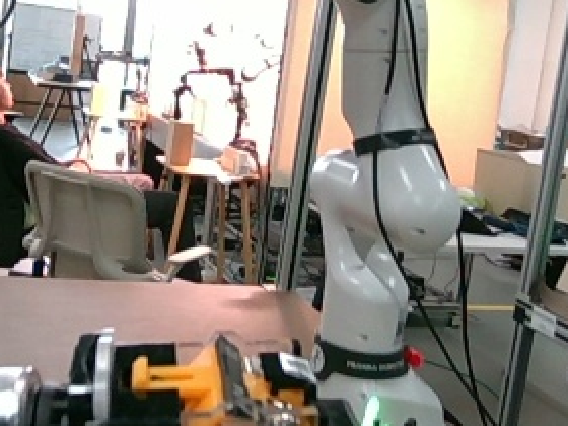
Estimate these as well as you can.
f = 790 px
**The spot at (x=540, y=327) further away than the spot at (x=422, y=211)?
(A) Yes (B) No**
A

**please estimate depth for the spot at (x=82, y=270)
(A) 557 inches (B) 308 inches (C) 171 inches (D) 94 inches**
D

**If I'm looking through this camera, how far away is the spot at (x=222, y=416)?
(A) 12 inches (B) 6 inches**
B

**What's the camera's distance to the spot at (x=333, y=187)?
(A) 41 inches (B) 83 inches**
A

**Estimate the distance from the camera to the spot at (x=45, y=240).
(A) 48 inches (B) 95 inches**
B

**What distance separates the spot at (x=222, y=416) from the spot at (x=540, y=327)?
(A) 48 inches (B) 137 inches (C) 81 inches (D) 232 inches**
C

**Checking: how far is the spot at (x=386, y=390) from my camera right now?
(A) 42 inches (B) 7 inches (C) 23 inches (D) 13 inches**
A

